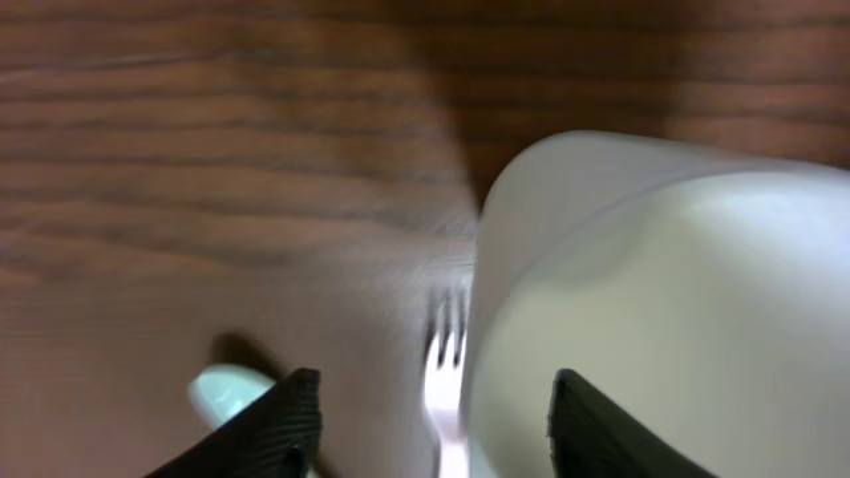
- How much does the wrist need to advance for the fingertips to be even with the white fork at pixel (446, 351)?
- Along the gripper's pointing direction, the white fork at pixel (446, 351) lies ahead of the fingertips by 2.4 in.
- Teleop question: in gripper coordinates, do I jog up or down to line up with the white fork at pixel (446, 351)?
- To aim directly at the white fork at pixel (446, 351), the end effector must shift, in its own frame, down.
